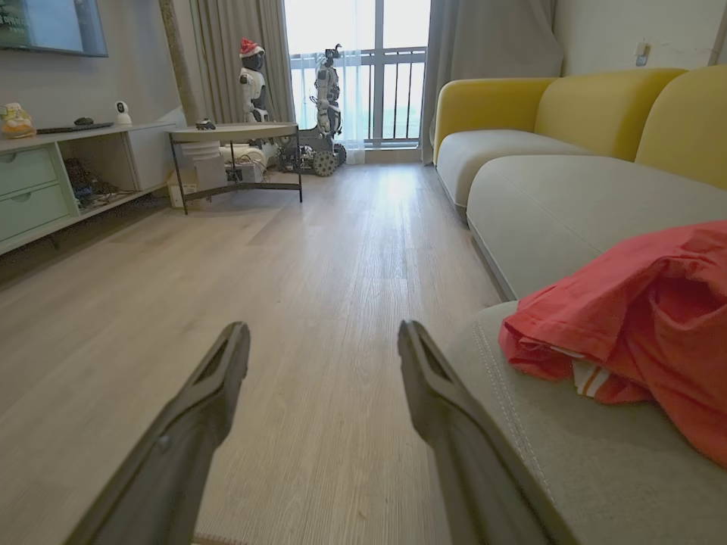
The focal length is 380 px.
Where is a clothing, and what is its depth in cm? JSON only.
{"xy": [679, 324], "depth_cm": 23.1}
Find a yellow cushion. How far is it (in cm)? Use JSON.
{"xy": [723, 137], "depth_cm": 101.1}
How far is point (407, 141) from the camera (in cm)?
374.5
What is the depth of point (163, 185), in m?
2.354
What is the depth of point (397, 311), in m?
1.151
